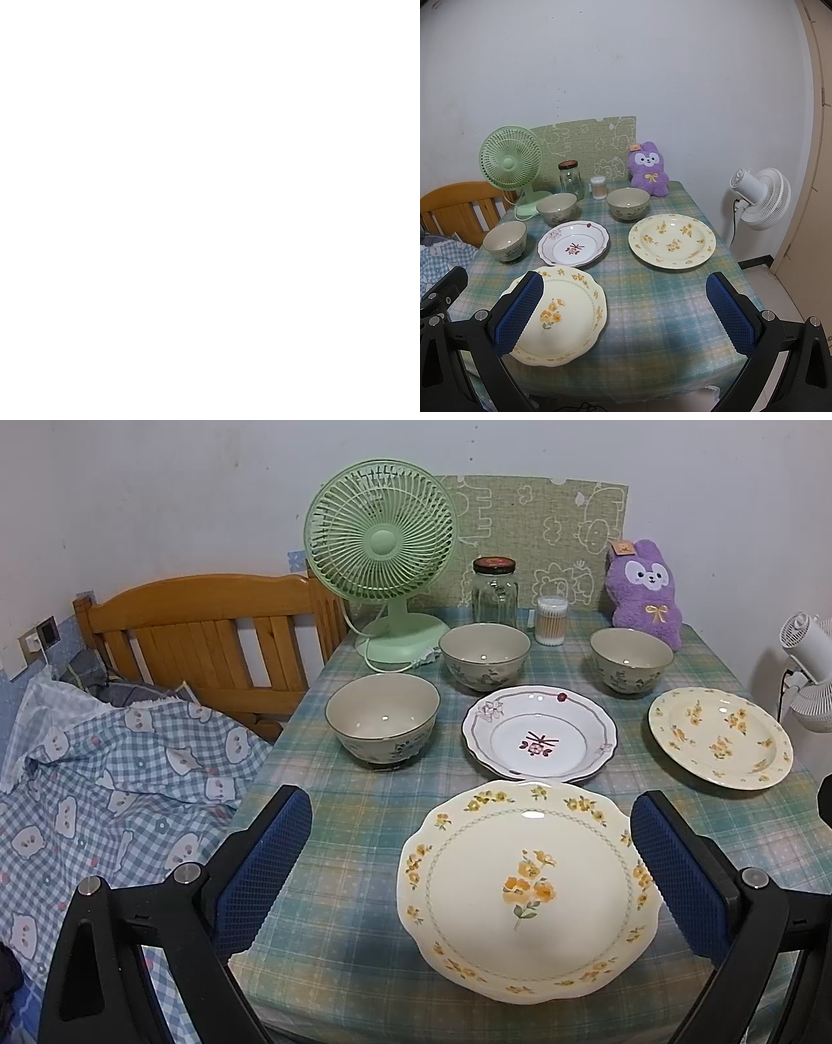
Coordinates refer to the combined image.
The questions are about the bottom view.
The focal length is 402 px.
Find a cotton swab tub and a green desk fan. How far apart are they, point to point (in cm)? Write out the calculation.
Cotton swab tub: at (551, 621), depth ≈ 67.5 cm
Green desk fan: at (383, 546), depth ≈ 50.5 cm
Gap in the image plane ≈ 26.6 cm
Depth gap = 67.5 − 50.5 = 17.0 cm
Distance = √(gap in the image plane² + depth gap²) = √(26.6² + 17.0²) = 31.6 cm
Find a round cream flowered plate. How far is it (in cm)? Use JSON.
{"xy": [720, 735], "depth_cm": 45.8}
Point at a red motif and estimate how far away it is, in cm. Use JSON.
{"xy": [537, 746], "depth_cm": 46.0}
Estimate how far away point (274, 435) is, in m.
0.621
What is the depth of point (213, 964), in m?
0.042
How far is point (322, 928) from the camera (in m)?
0.266
